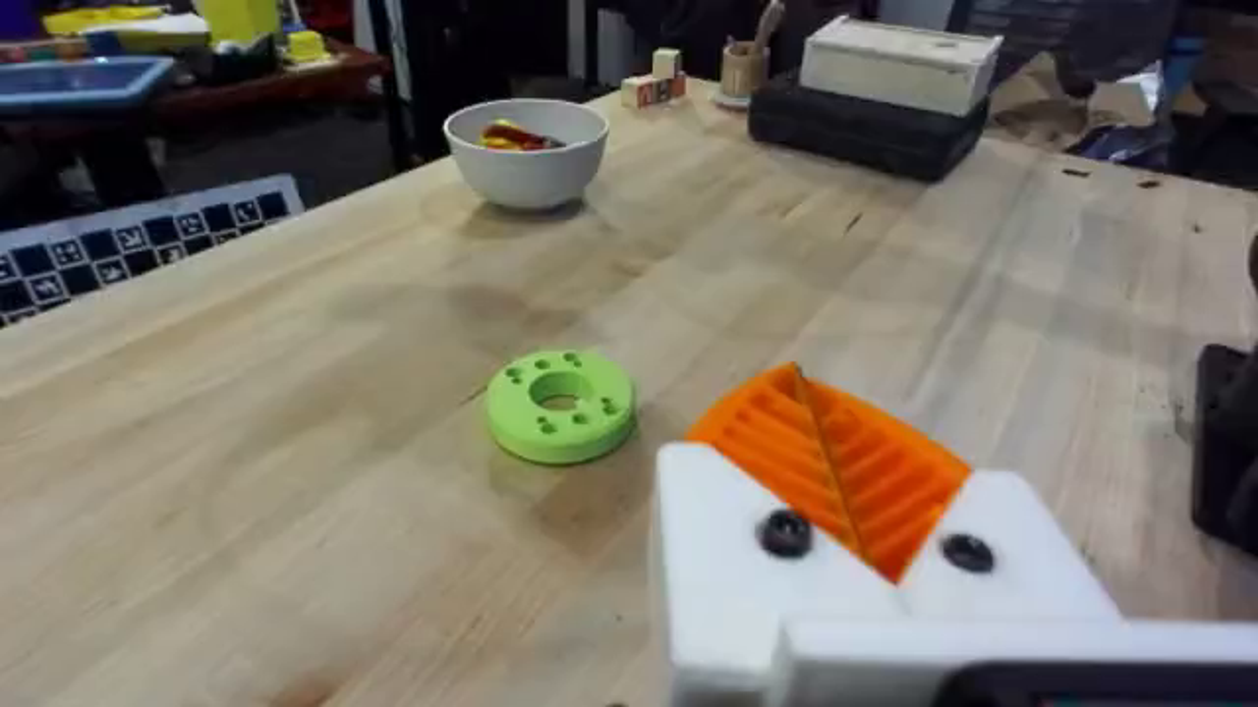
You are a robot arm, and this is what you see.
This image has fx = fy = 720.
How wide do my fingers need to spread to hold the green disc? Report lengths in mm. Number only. 84
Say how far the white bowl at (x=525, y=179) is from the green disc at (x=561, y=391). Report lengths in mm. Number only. 252
